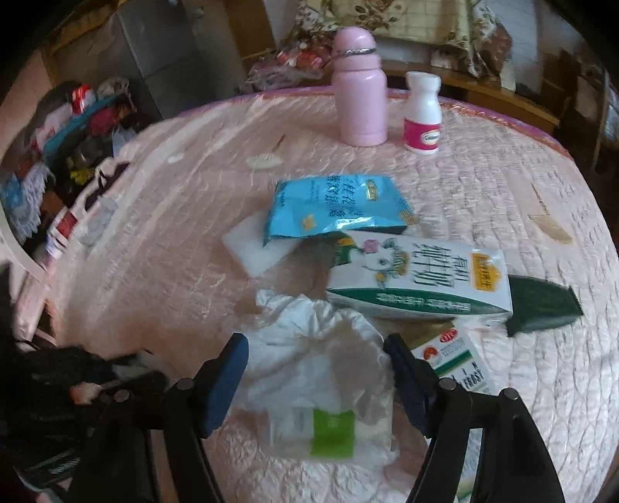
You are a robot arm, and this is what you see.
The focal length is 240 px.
Figure out the depth difference between the spot at (254, 159) and the closer spot at (215, 395)
1. 5.4 centimeters
2. 11.4 centimeters
3. 23.8 centimeters
Answer: 3.
Depth-wise, which is further back, the spot at (417, 163) or the spot at (181, 145)?
1. the spot at (181, 145)
2. the spot at (417, 163)
Answer: 1.
How far is the spot at (415, 187) beyond the spot at (271, 443) as seen from the camera?
1. 11.1 centimeters
2. 5.6 centimeters
Answer: 1.
